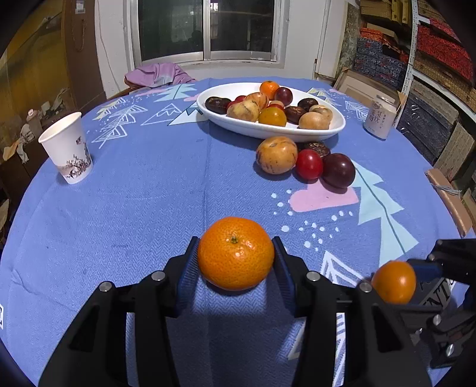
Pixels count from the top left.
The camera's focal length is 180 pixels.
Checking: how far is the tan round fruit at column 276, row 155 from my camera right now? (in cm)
About 17.1 cm from the camera.
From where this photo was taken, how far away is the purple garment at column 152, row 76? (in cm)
Approximately 80.9 cm.
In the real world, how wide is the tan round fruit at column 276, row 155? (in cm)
Around 4.2 cm, I'd say.
